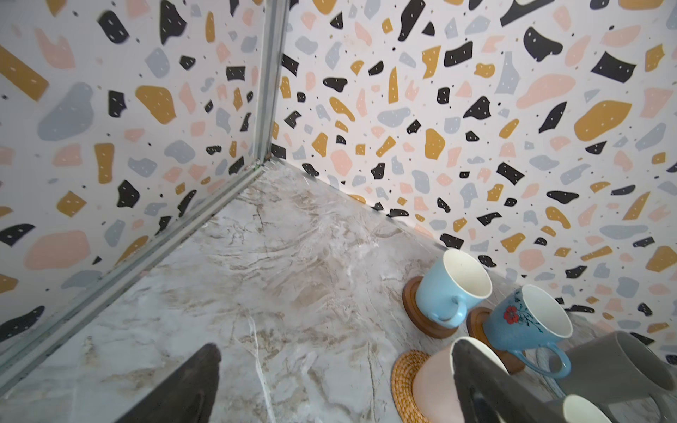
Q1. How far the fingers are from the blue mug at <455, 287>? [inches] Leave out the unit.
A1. 11.9

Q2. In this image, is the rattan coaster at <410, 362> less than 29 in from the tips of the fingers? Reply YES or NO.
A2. YES.

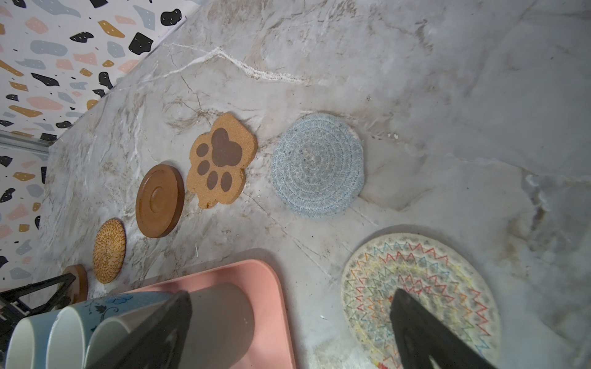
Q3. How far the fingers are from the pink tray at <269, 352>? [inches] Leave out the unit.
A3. 6.4

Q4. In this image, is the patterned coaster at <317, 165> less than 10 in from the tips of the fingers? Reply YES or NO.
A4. YES.

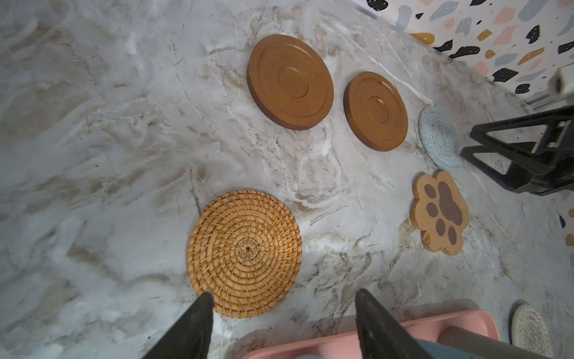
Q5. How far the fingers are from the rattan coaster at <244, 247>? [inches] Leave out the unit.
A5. 3.8

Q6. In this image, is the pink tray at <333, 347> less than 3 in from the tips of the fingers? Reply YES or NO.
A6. NO.

